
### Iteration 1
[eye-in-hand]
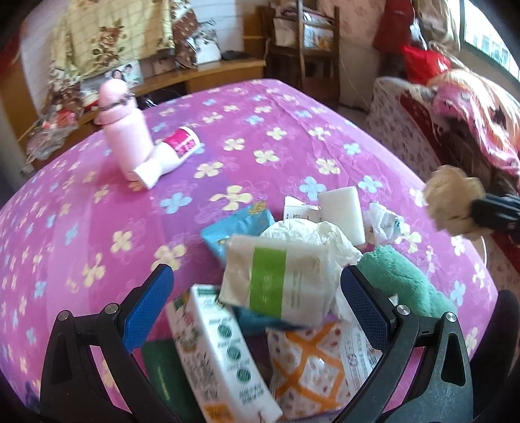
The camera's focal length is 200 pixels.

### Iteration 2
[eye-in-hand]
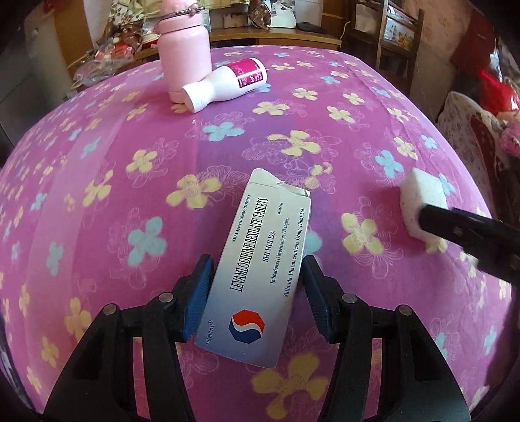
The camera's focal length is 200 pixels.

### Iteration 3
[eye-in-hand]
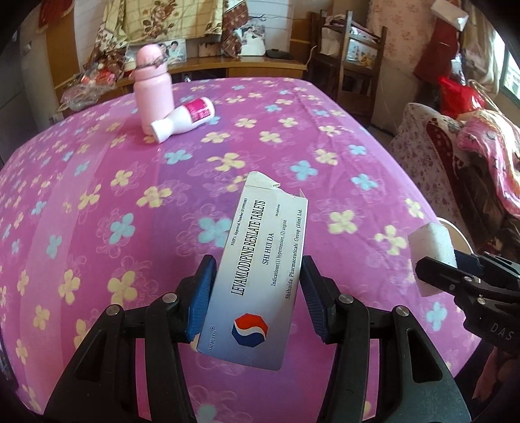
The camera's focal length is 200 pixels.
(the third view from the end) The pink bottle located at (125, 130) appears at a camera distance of 9 in.

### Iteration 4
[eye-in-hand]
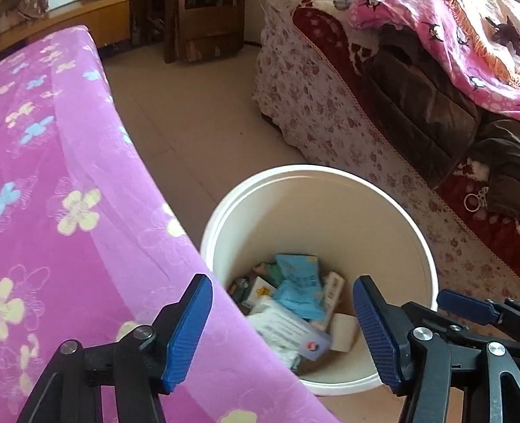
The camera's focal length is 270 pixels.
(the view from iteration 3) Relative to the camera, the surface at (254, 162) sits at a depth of 11 in.
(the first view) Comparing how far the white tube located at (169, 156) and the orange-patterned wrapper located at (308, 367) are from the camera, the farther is the white tube.
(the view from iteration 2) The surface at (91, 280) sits 5 in from the camera.
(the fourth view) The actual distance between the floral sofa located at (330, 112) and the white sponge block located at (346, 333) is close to 20 in.
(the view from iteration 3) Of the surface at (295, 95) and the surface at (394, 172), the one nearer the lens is the surface at (394, 172).
